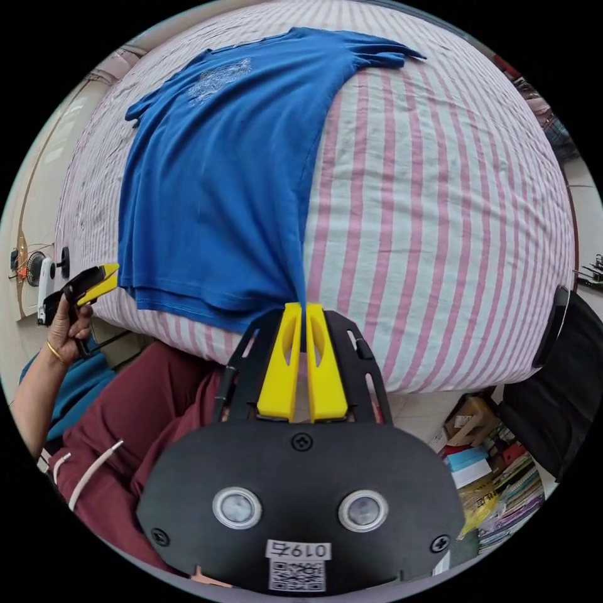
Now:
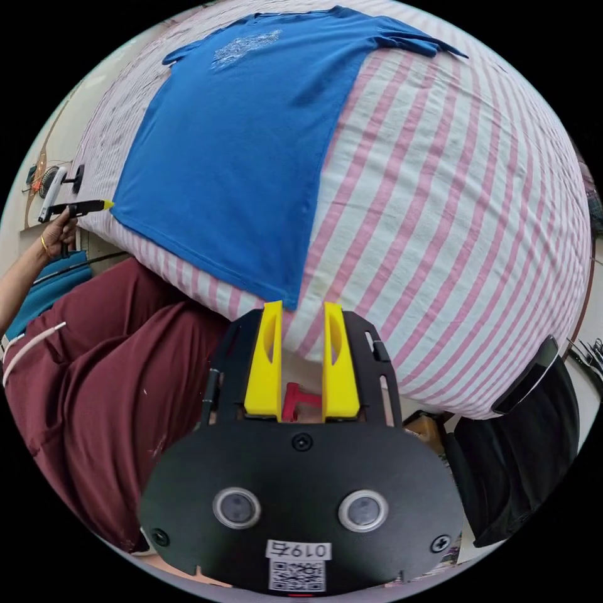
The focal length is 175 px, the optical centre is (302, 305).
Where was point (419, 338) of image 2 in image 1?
[468, 340]
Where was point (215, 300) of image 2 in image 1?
hidden
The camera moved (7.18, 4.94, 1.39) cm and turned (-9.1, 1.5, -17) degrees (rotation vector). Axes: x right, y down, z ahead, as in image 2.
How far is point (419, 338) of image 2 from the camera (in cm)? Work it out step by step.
Match in image 1: (468, 340)
Lens distortion: too large to triangulate
Depth ≈ 19.1 cm
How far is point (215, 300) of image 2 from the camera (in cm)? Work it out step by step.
Match in image 1: hidden, so can't triangulate
Depth ≈ 24.5 cm
